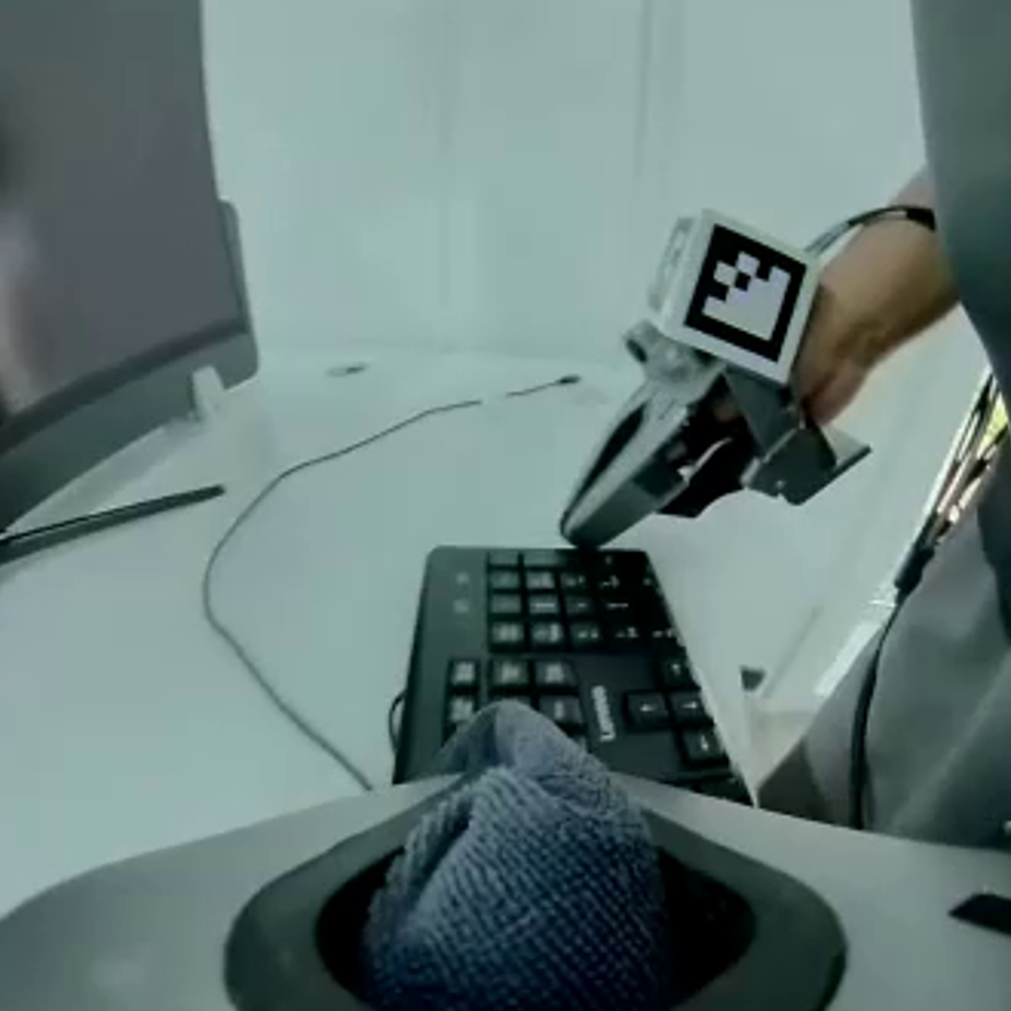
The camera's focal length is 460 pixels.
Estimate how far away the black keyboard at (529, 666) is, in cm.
20.9
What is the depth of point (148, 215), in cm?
27.3
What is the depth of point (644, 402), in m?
0.264
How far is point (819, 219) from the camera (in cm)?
49.7
